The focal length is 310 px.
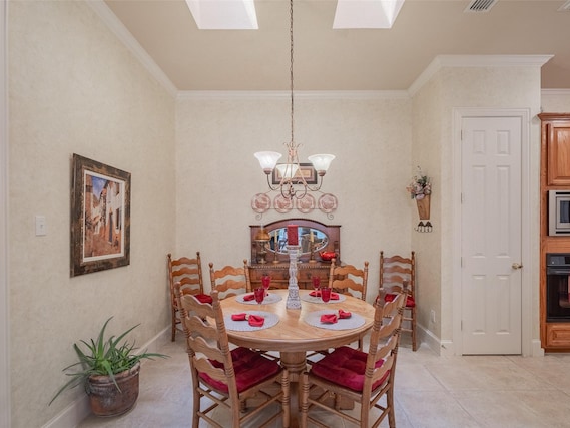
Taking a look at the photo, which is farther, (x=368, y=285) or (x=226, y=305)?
(x=368, y=285)

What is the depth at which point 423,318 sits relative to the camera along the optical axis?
352 centimetres

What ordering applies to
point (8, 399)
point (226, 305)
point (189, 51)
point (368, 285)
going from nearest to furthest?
point (8, 399) < point (226, 305) < point (189, 51) < point (368, 285)

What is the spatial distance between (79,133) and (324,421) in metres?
2.60

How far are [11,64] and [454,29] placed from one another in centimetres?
315

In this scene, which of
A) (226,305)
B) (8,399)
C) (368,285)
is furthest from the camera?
(368,285)

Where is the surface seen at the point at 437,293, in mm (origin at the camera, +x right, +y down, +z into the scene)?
(1585, 824, 3176)

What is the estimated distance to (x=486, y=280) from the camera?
10.1ft

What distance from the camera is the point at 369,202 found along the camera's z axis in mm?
3922

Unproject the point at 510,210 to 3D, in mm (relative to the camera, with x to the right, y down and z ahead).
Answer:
(2274, -29, 3061)

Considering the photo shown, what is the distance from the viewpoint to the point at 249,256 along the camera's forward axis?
13.0ft

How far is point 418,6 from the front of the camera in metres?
2.32

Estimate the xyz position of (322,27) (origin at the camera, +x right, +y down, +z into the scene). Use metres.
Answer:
(0.32, -1.57, 2.61)

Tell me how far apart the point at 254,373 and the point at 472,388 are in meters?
1.88

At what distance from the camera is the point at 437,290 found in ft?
10.4

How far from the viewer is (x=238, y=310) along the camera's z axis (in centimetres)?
225

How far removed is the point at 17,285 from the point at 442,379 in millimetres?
3125

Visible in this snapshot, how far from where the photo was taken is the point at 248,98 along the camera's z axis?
3951 mm

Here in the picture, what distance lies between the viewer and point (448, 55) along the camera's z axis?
3.03m

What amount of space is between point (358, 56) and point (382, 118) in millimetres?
1073

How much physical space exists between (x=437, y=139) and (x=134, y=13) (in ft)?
9.73

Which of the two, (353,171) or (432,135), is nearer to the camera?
(432,135)

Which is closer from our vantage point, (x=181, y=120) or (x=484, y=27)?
(x=484, y=27)
